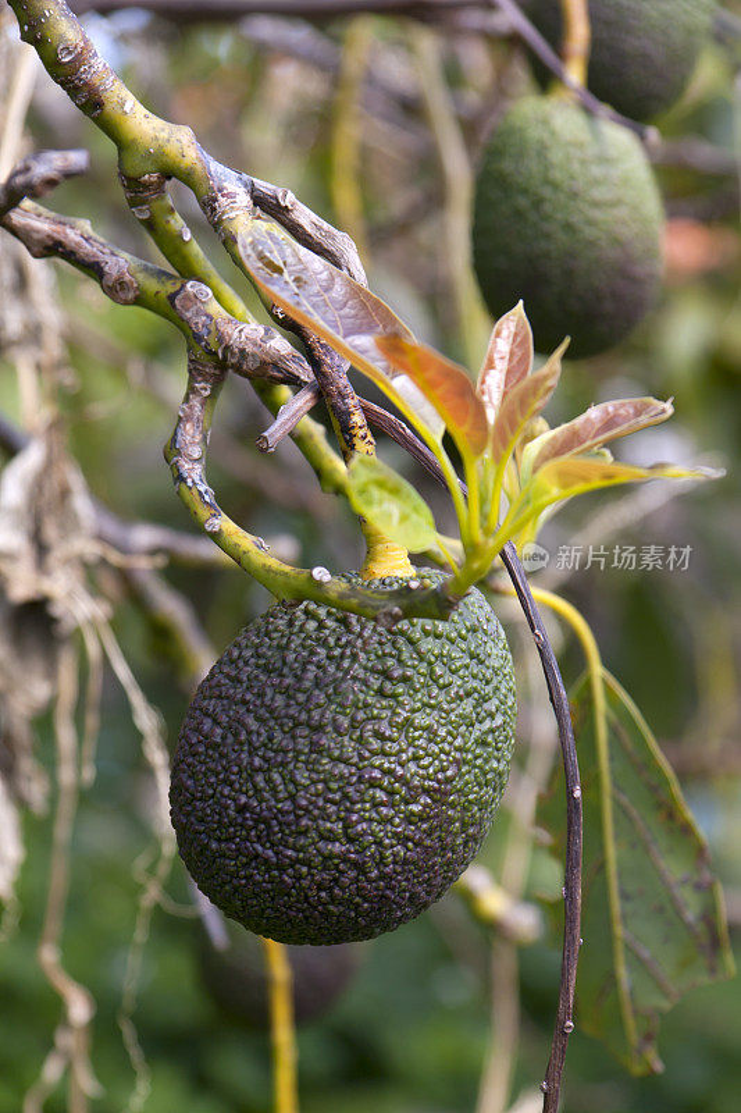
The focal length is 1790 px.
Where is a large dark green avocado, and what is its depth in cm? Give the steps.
Position in the image: (342, 768)
Edge pixels: (209, 896), (495, 618)
Size in pixels = √((495 − 209)² + (896 − 618)²) = 399 px
Actual size ≈ 9.2 cm
Depth = focal length × actual size / size in pixels = 1790 × 9.2 / 399 = 41.3 cm
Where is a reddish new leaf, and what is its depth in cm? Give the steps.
Position in the image: (330, 309)
Edge pixels: (246, 228), (441, 423)
Size in pixels = √((441 − 246)² + (423 − 228)²) = 276 px
Actual size ≈ 6.0 cm
Depth = focal length × actual size / size in pixels = 1790 × 6.0 / 276 = 38.9 cm
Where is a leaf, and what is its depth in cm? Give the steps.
Position in the image: (637, 882)
Edge pixels: (612, 676), (656, 1069)
Size in pixels = √((656 − 612)² + (1069 − 676)²) = 395 px
Actual size ≈ 12.1 cm
Depth = focal length × actual size / size in pixels = 1790 × 12.1 / 395 = 54.8 cm
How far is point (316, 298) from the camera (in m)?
0.390
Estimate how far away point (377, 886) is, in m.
0.411
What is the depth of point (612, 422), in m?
0.395
